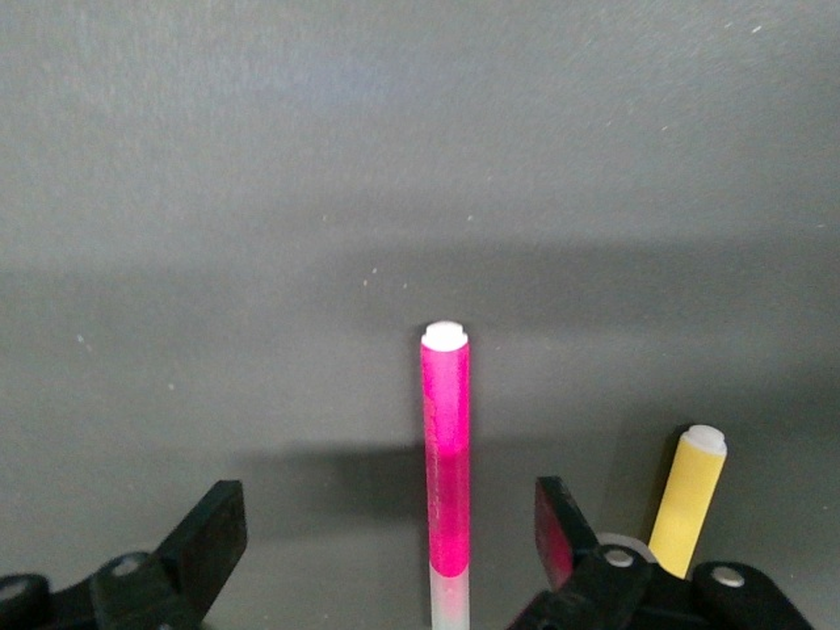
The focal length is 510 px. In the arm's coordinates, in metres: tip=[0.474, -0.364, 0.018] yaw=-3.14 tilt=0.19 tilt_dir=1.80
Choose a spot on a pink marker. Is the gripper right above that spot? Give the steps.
Pink marker: pixel (444, 347)
Going straight down, the gripper lands at: (393, 468)
Gap right in the picture ≈ 0.018 m
Gap up in the picture ≈ 0.052 m
Picture right, in the arm's axes = (cos(yaw), sin(yaw)) = (cos(-3.14), sin(-3.14)) = (-1.000, -0.002)
Picture up, in the arm's axes = (-sin(yaw), cos(yaw)) = (0.002, -1.000)
Move = gap right * picture right + gap up * picture up = 0.018 * (-1.000, -0.002) + 0.052 * (0.002, -1.000) = (-0.018, -0.052) m
New position = tip + move = (0.474, -0.364) + (-0.018, -0.052) = (0.456, -0.416) m
Length of the move = sqrt((-0.018)^2 + (-0.052)^2) = 0.055 m
Lined up (within 0.02 m)? 0.055 >= 0.02, so no
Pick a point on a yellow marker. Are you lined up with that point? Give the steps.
Yellow marker: pixel (701, 449)
Going straight down, the gripper lands at: (393, 468)
Gap right in the picture ≈ 0.109 m
Gap up in the picture ≈ 0.011 m
Picture right, in the arm's axes = (cos(yaw), sin(yaw)) = (cos(-3.14), sin(-3.14)) = (-1.000, -0.002)
Picture up, in the arm's axes = (-sin(yaw), cos(yaw)) = (0.002, -1.000)
Move = gap right * picture right + gap up * picture up = 0.109 * (-1.000, -0.002) + 0.011 * (0.002, -1.000) = (-0.109, -0.011) m
New position = tip + move = (0.474, -0.364) + (-0.109, -0.011) = (0.365, -0.375) m
Length of the move = sqrt((-0.109)^2 + (-0.011)^2) = 0.110 m
Lined up (within 0.02 m)? 0.110 >= 0.02, so no
